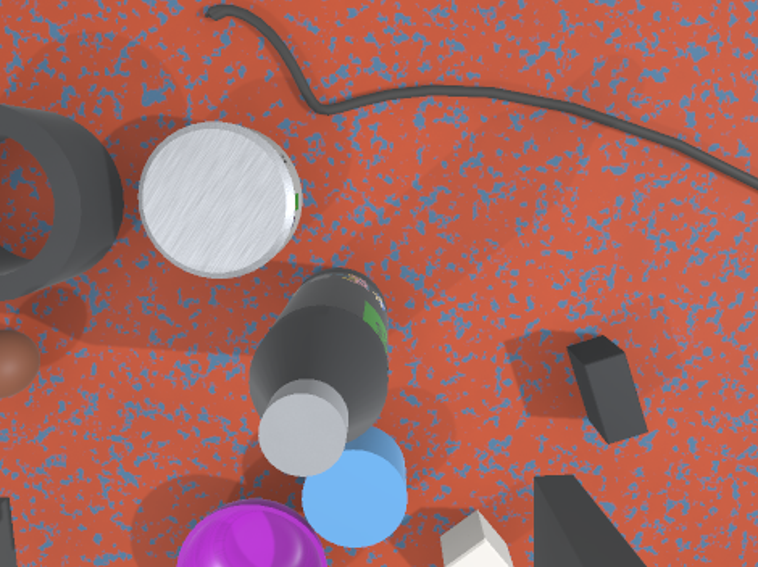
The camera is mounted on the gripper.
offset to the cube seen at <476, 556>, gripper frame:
Right: 82 mm, then down: 154 mm, then forward: 203 mm
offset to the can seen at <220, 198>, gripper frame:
Left: 60 mm, then up: 56 mm, then forward: 201 mm
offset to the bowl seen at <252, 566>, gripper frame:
Left: 56 mm, then down: 181 mm, then forward: 234 mm
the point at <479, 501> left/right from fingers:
Right: 89 mm
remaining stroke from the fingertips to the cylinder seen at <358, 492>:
203 mm
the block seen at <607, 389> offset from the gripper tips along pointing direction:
198 mm
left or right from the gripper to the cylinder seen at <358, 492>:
Right
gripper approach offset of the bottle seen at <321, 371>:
102 mm
